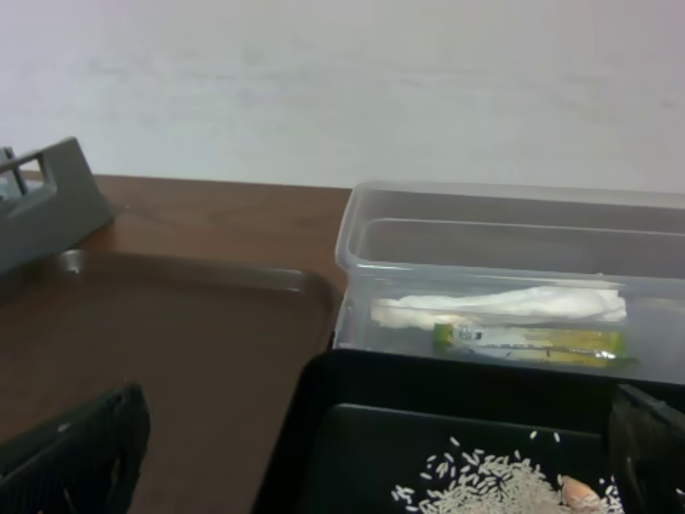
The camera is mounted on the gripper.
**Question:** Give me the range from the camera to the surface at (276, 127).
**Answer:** About 0.598 m.

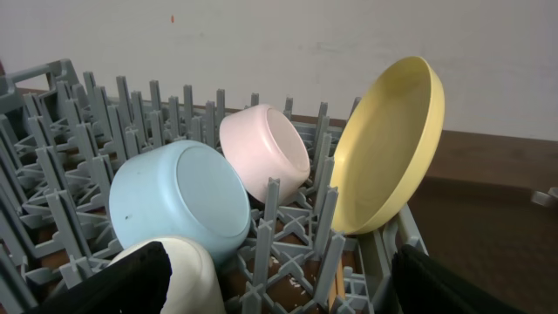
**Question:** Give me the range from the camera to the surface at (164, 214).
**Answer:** About 0.189 m.

